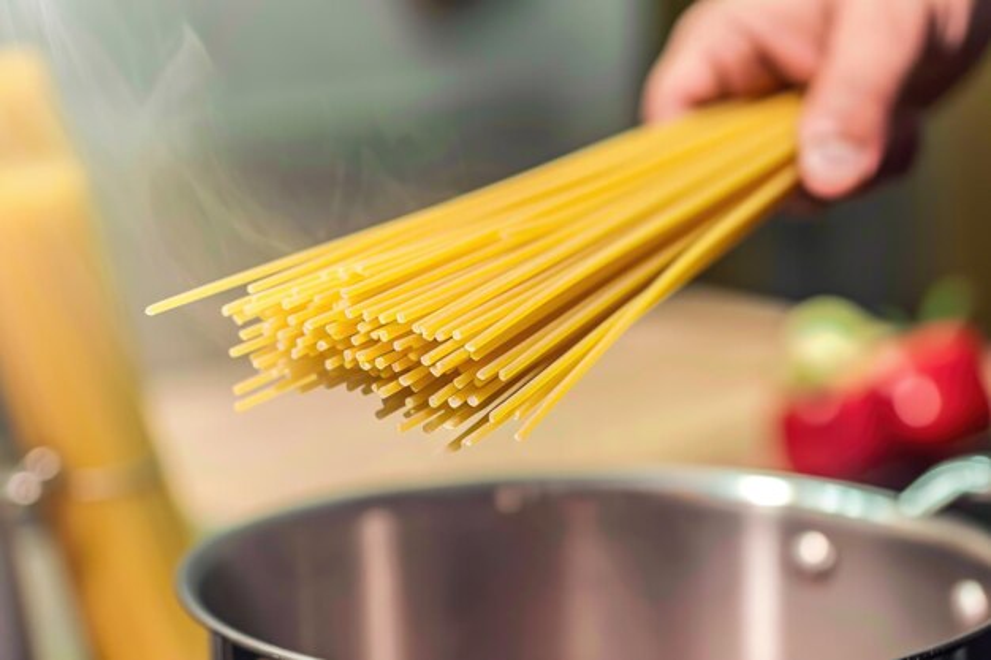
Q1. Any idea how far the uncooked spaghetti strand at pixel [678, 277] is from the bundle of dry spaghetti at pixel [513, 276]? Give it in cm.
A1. 7.9 centimeters

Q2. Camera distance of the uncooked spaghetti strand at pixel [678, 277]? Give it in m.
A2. 0.797 meters

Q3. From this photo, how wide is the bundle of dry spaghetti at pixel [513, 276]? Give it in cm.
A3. 6.2 centimeters

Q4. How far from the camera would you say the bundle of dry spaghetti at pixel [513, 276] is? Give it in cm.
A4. 73.5 centimeters

